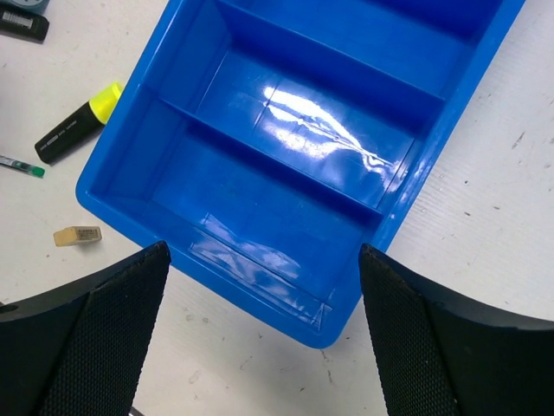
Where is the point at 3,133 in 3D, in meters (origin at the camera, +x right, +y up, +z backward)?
(-0.279, 0.081, -0.341)

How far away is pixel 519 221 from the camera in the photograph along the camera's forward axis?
10.15 inches

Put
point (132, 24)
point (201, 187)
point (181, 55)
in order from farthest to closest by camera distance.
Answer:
1. point (132, 24)
2. point (201, 187)
3. point (181, 55)

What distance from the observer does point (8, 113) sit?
13.44 inches

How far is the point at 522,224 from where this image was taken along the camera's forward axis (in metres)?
0.258

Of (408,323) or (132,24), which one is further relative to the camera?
(132,24)

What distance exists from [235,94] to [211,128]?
45mm

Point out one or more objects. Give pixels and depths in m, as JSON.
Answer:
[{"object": "blue tray", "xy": [260, 208], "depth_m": 0.290}]

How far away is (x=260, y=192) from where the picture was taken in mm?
290

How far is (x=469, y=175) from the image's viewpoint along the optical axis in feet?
0.869

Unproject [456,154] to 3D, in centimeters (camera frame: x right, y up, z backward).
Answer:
(14.2, 4.6, -26.7)

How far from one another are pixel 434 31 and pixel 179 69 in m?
0.206

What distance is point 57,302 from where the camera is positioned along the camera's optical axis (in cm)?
8.2

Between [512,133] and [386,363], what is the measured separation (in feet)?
0.777

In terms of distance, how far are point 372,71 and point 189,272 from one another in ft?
0.607

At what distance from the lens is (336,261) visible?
0.278m

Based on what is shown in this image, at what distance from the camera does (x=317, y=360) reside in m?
0.281

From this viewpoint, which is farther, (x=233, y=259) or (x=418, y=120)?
(x=233, y=259)
